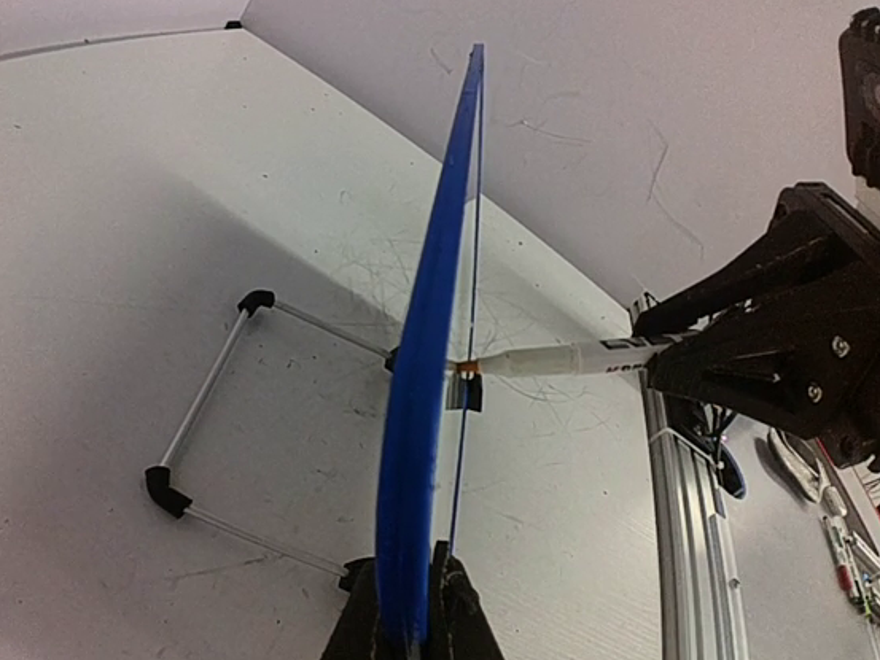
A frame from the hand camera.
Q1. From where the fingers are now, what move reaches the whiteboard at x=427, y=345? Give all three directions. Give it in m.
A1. right 0.001 m, up 0.055 m, back 0.007 m

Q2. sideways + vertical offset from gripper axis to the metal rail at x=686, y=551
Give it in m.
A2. right 0.229 m, down 0.270 m

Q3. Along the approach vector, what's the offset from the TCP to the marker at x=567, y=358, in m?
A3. 0.069 m

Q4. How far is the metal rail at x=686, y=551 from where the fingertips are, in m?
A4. 0.407 m

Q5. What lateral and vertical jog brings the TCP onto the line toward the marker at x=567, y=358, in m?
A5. right 0.043 m, up 0.007 m

